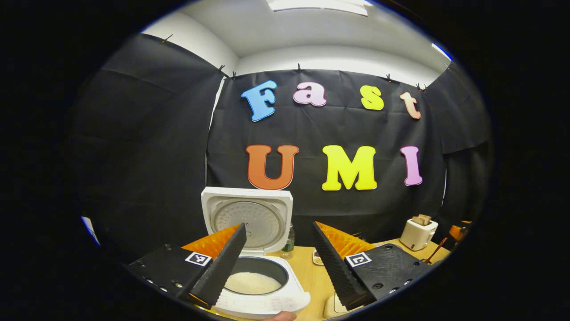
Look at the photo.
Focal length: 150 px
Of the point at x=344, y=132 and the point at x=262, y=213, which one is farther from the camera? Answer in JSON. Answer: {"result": "point at x=344, y=132"}
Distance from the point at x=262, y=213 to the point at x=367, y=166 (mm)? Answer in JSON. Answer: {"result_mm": 667}
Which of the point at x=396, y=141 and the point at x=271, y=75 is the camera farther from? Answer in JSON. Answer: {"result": "point at x=271, y=75"}
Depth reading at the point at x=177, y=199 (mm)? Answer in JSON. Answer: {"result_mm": 587}
